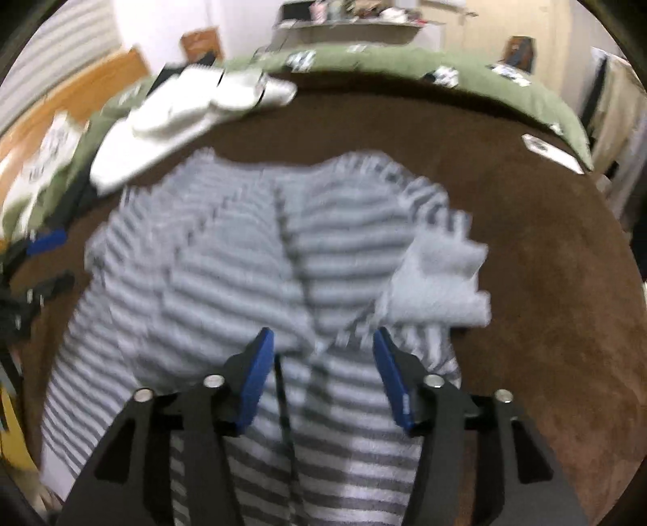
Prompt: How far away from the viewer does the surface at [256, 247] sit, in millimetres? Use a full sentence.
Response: Relative to the camera, the surface at [256, 247] sits at a depth of 177 millimeters.

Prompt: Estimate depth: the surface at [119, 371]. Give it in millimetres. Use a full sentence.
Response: The depth of the surface at [119, 371] is 161 millimeters.

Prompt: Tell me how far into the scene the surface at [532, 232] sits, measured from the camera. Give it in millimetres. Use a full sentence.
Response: From the viewpoint of this photo, the surface at [532, 232] is 227 millimeters away.

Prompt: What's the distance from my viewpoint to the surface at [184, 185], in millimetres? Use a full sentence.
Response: The camera is separated from the surface at [184, 185] by 258 millimeters.

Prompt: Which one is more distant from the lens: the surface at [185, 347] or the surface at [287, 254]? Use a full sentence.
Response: Of the pair the surface at [185, 347] and the surface at [287, 254], the one farther out is the surface at [287, 254].

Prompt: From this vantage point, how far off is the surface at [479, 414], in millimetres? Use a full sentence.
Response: Measured from the camera, the surface at [479, 414] is 59 millimeters away.

